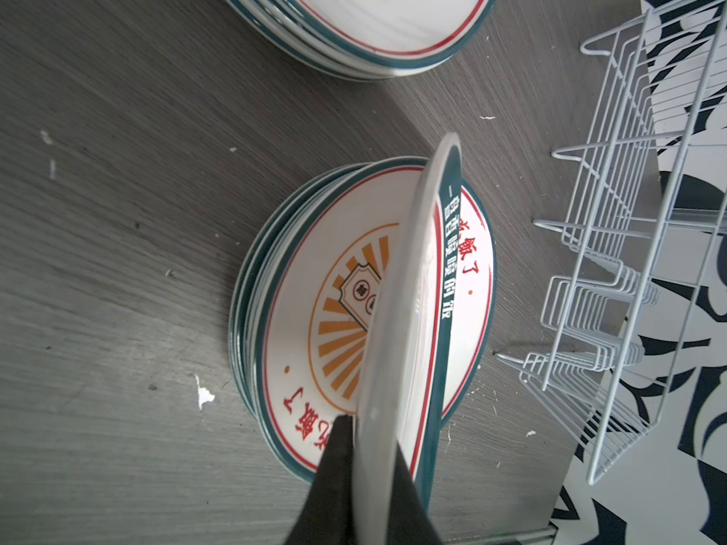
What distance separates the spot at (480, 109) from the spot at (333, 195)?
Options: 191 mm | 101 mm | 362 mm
191 mm

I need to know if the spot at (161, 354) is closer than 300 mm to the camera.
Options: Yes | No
Yes

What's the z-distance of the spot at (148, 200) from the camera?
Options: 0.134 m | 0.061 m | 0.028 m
0.134 m

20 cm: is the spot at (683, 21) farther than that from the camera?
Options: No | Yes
Yes

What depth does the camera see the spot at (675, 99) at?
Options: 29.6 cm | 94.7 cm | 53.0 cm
53.0 cm

